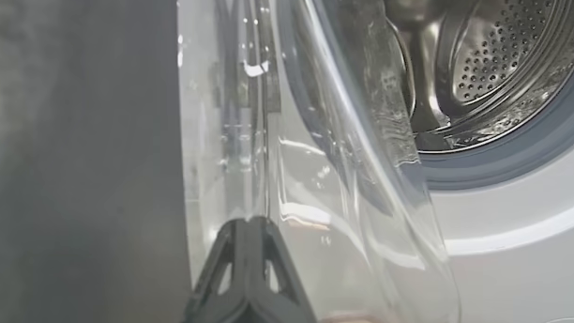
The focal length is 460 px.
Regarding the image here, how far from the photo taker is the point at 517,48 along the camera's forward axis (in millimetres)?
512

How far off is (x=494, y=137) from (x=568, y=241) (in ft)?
0.492

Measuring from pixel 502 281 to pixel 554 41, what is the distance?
11.23 inches

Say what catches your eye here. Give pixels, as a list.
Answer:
- door (373,201)

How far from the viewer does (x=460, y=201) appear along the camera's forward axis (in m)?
0.552

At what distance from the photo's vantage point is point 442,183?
546 mm

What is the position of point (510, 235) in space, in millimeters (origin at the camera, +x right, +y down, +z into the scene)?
(268, 89, 556)

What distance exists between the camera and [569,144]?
0.508 meters

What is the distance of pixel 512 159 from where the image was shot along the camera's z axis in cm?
52.6

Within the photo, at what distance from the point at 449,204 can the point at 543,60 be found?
0.184m

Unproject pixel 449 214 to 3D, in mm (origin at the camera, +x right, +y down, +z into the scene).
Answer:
(195, 65, 559)

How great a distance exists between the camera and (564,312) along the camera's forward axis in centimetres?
58.2

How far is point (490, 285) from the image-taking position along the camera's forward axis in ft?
1.894

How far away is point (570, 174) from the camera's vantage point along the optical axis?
0.522m
